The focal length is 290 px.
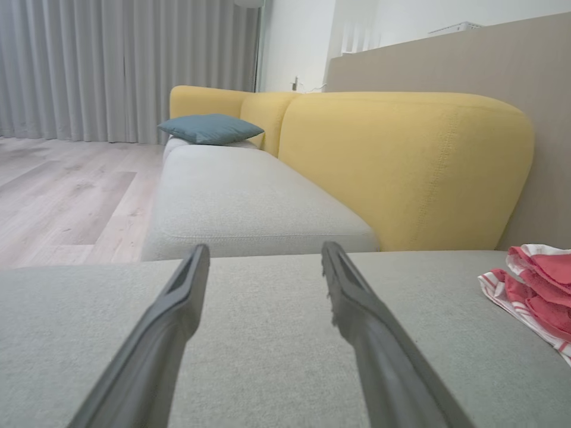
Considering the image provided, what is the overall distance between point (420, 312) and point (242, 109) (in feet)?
8.330

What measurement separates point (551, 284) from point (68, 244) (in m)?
1.412

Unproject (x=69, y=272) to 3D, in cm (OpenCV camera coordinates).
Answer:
(-29.6, 8.0, 36.9)

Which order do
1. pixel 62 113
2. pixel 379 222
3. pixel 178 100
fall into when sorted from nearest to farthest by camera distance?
pixel 379 222
pixel 178 100
pixel 62 113

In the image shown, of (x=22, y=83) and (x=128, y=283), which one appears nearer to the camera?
(x=128, y=283)

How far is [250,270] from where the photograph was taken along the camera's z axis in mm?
422

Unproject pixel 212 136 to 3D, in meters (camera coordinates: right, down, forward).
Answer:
(-0.400, -0.425, 1.585)

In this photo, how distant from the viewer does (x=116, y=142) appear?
327.7cm

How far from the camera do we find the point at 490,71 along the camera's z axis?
868 millimetres

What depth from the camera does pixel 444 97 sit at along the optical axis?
28.48 inches

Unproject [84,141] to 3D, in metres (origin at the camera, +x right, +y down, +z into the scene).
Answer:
(-2.283, -0.834, 3.135)

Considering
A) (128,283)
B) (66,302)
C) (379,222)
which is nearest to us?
(66,302)

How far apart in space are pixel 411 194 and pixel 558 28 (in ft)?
1.709

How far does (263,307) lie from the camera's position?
337 millimetres

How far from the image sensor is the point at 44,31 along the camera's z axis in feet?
8.899

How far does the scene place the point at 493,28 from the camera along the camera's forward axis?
33.57 inches

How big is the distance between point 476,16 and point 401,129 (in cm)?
87.7

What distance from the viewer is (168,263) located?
17.06 inches

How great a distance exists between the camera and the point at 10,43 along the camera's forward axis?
8.661ft

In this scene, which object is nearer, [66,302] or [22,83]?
[66,302]

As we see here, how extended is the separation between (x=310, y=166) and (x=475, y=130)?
2.208 ft

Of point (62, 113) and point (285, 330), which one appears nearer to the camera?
point (285, 330)

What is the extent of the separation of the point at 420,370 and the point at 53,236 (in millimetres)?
1469
